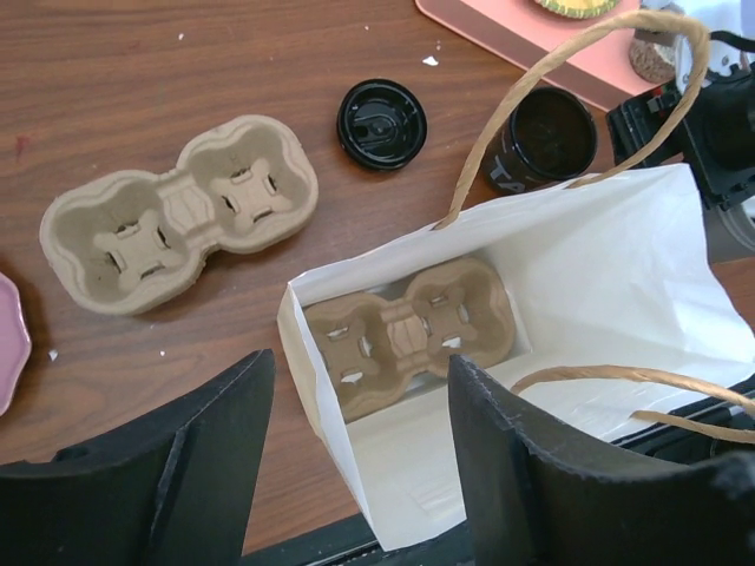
> What forward distance along the gripper's pointing direction separates the fingertips from the pink plate at (x=14, y=336)? In cm, please. Roughly is fine.
About 14 centimeters.
> How far to go forward till I'm level with the black lid? In cm, please. Roughly is fine.
About 36 centimeters.
> What's the sideways correction so the jaws line up with the pink plate at (x=14, y=336)? In cm, please. Roughly is fine.
Left by 29 centimeters.
